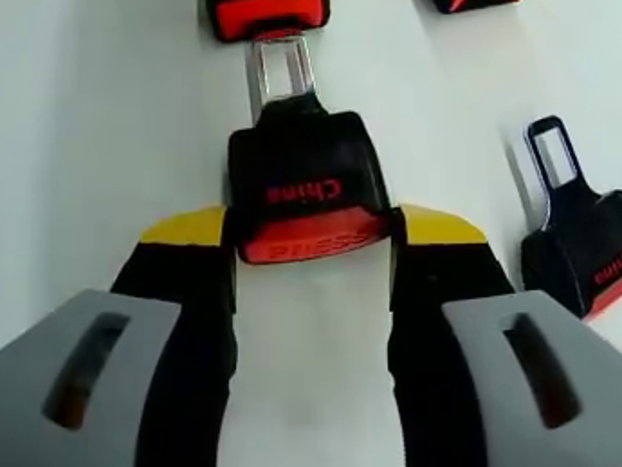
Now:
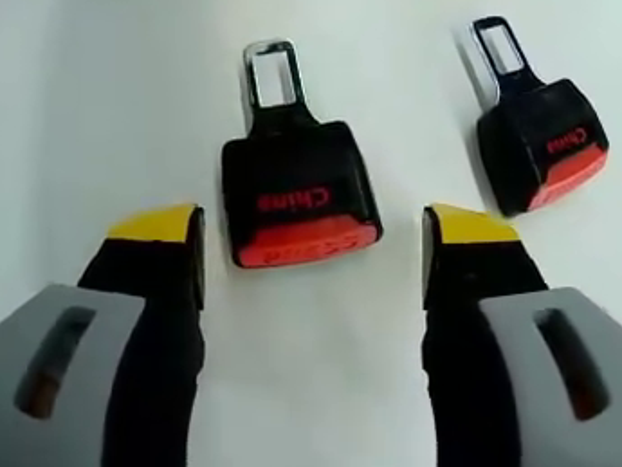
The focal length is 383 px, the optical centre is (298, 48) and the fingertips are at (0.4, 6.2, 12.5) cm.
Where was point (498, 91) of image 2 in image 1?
[549, 207]
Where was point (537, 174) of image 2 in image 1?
[581, 307]
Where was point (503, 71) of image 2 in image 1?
[556, 184]
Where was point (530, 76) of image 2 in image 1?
[583, 187]
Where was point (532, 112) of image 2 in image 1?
[582, 234]
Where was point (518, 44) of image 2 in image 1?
[572, 147]
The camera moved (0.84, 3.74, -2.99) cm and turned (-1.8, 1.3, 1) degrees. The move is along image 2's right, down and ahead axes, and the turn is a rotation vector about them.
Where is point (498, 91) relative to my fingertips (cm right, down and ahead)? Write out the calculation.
Match in image 1: (549, 207)
Lens distortion: too large to triangulate
Depth ≈ 14.9 cm
Right of the camera ≈ 8.6 cm
Down from the camera ≈ 1.8 cm
From the fingertips = (right, down, depth) − fingertips = (8.6, 1.8, 14.9) − (0.4, 6.2, 12.5) = (8.2, -4.4, 2.4) cm
Between the fingers? no
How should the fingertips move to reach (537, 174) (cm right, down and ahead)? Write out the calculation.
Match in image 1: (581, 307)
Lens distortion: too large to triangulate
Depth ≈ 11.5 cm
Right of the camera ≈ 8.8 cm
Down from the camera ≈ 4.6 cm
From the fingertips = (right, down, depth) − fingertips = (8.8, 4.6, 11.5) − (0.4, 6.2, 12.5) = (8.4, -1.6, -1.0) cm
Between the fingers? no
